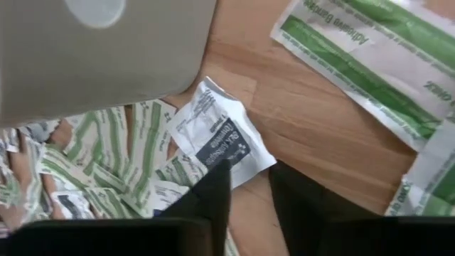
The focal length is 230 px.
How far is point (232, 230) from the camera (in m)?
0.129
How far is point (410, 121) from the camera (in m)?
0.078
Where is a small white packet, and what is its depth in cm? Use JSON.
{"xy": [215, 134], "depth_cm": 12.3}
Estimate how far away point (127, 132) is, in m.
0.165
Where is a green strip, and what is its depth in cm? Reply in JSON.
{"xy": [365, 79], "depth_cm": 8.3}
